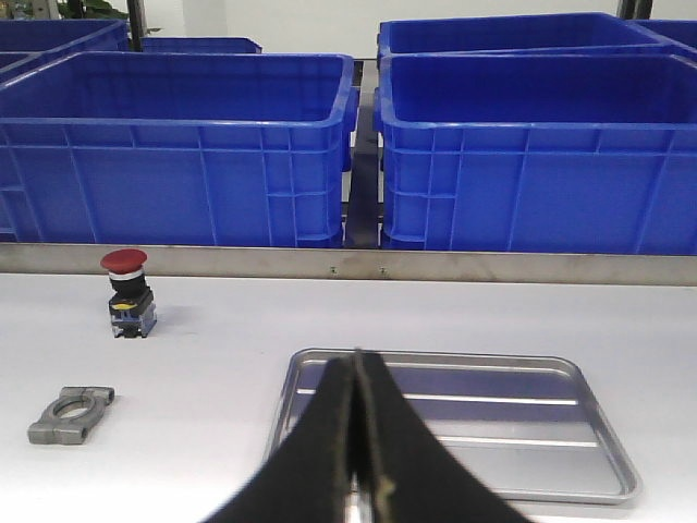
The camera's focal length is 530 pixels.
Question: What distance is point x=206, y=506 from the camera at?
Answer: About 321 mm.

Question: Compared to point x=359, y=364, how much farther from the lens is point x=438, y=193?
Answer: About 439 mm.

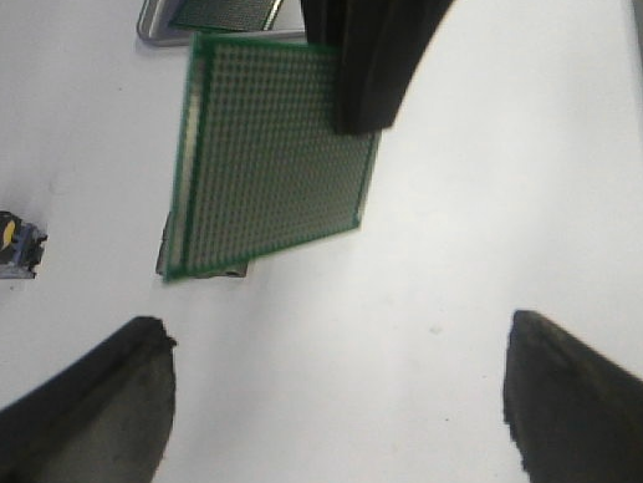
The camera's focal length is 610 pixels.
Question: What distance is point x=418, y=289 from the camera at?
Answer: About 319 mm.

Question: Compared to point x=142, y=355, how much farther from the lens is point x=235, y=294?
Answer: About 240 mm.

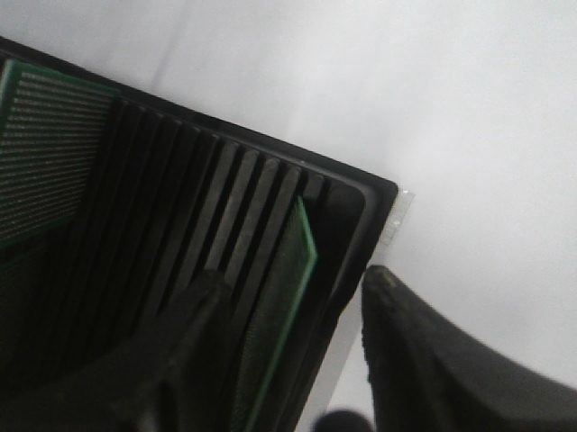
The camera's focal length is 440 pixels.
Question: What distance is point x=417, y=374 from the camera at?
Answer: About 72 mm.

